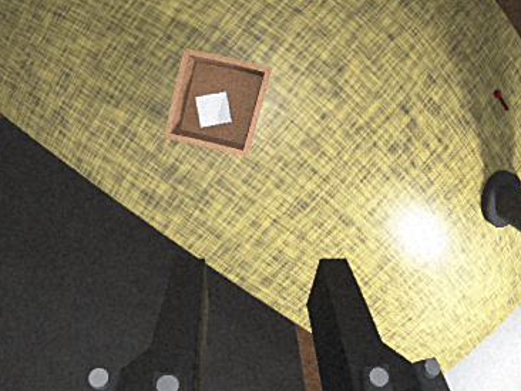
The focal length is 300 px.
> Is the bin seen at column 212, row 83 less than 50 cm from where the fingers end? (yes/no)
yes
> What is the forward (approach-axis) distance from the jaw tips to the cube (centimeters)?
24.6 cm
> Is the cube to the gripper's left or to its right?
left
